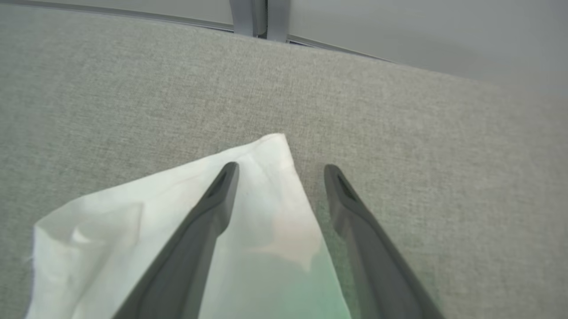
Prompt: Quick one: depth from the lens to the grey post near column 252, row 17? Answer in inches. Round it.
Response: 15 inches

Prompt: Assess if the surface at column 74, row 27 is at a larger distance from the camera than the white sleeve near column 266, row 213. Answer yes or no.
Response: Yes

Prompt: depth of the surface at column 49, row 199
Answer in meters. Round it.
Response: 0.10 meters

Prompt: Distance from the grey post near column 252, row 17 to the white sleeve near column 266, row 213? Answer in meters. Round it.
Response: 0.40 meters

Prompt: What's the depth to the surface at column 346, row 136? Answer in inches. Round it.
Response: 5 inches

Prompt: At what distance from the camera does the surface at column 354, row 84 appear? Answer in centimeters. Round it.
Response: 14 centimeters

